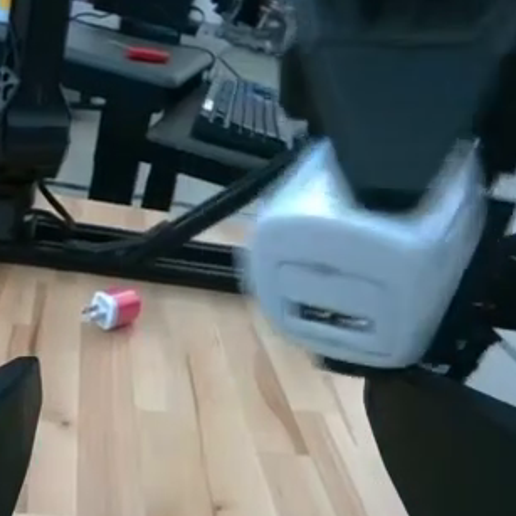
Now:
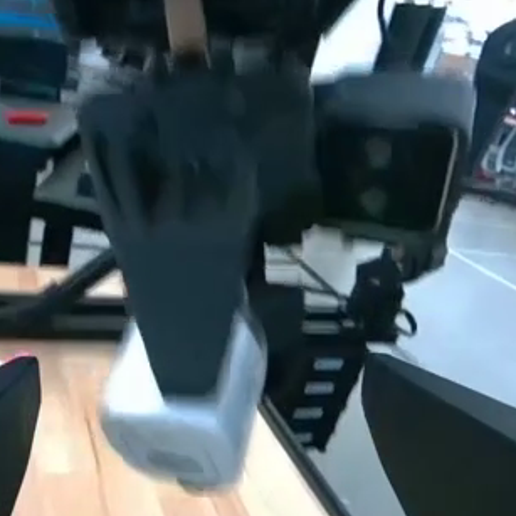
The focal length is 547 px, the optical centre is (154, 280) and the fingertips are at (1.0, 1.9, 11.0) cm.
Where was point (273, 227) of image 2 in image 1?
[500, 127]
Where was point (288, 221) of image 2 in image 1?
out of view
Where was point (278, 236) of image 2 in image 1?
[496, 148]
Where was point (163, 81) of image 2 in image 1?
out of view
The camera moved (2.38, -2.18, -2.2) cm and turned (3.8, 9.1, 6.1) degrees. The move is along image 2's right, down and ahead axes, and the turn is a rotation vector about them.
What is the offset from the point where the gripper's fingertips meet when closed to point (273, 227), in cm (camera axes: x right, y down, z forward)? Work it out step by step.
Same point in image 1: (500, 127)
Lens distortion: small
With the camera's turn undone = (500, 127) rotated by (-3.8, -9.1, -6.1) degrees = (370, 148)
Parallax in x = 370 − 273 = 97 px
Pixels from centre = 370 − 154 = 216 px
Depth = (focal length × move right − pixels from centre × move ahead) ÷ parallax = (547 × 2.38 − 216 × (-2.2)) ÷ 97 = (1301.86 − (-475.2)) ÷ 97 = 1777.06 ÷ 97 = 18.3 cm
Right of the camera = (x − centre x) × depth ÷ focal length = (273 − 154) × 18.3 ÷ 547 = 4.0 cm
Down from the camera = (y − centre y) × depth ÷ focal length = (227 − 280) × 18.3 ÷ 547 = -1.8 cm
Offset = (right, down, depth) − fingertips = (4.0, -1.8, 18.3) − (1.0, 1.9, 11.0) = (3.0, -3.7, 7.3) cm
Between the fingers? no
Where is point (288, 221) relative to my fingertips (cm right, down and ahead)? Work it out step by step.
Same point in image 1: out of view, so can't triangulate
Estimated depth ≈ 18.9 cm
Right of the camera = (x − centre x) × depth ÷ focal length = (288 − 154) × 18.9 ÷ 547 = 4.6 cm
Down from the camera = (y − centre y) × depth ÷ focal length = (221 − 280) × 18.9 ÷ 547 = -2.0 cm
Offset = (right, down, depth) − fingertips = (4.6, -2.0, 18.9) − (1.0, 1.9, 11.0) = (3.6, -3.9, 7.9) cm
Between the fingers? no
